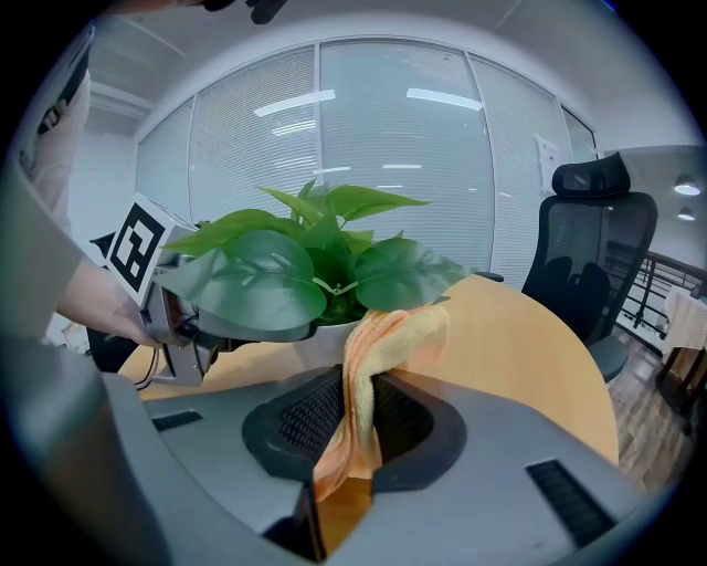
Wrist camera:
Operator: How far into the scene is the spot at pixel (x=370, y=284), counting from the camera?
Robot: Roughly 11.3cm from the viewpoint.
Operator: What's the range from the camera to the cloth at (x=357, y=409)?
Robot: 8.9cm from the camera.
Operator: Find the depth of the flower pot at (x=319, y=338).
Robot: Somewhere near 11.9cm.
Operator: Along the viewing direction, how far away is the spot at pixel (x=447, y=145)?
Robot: Its depth is about 76.7cm.
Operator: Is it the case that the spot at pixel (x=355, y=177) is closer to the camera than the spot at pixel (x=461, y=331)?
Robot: No
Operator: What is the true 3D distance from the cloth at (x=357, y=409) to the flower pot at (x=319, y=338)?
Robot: Close to 5.5cm.
